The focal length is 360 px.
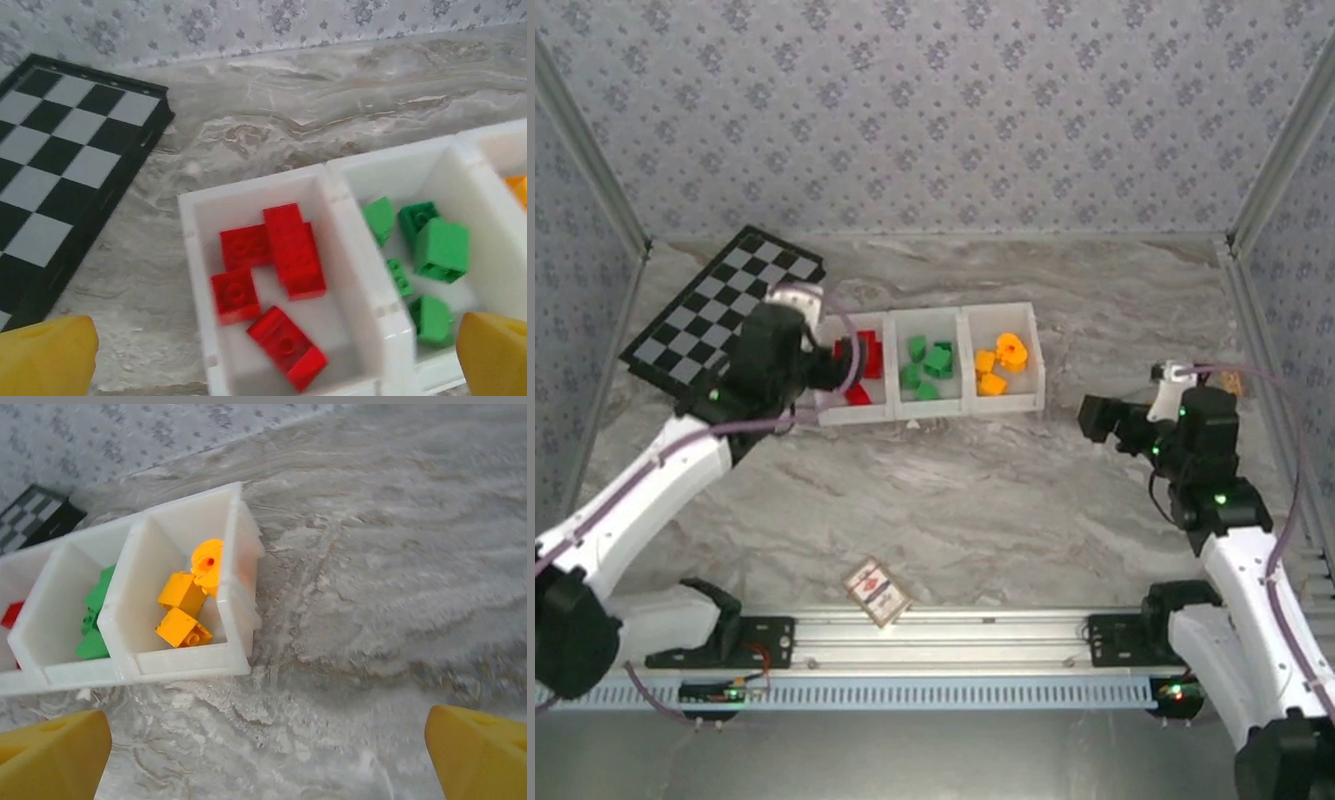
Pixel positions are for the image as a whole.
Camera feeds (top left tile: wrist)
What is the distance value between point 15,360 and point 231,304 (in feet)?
0.70

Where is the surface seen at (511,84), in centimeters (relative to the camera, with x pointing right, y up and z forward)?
(31.9, 14.6, 45.6)

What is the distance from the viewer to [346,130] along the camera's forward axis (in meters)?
0.42

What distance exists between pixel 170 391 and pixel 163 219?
0.15 metres

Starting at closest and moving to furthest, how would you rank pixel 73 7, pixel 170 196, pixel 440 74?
pixel 170 196
pixel 73 7
pixel 440 74

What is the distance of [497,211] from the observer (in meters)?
0.27

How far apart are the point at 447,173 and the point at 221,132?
0.24m

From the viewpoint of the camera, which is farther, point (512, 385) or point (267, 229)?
point (267, 229)

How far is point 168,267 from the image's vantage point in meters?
0.33

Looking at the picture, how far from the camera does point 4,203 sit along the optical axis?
1.056ft

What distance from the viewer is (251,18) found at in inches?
18.34

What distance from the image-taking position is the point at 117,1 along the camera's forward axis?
417mm

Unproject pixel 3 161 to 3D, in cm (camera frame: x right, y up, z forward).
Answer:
(-24.8, 3.4, 34.6)

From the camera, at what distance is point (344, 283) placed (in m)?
0.28

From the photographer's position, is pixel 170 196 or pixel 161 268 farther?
pixel 170 196

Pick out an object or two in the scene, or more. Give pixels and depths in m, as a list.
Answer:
- red bricks [293, 252]: 0.291 m
- green bricks [429, 254]: 0.276 m

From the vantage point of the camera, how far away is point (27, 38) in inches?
17.05

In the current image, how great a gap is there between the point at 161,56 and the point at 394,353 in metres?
0.45
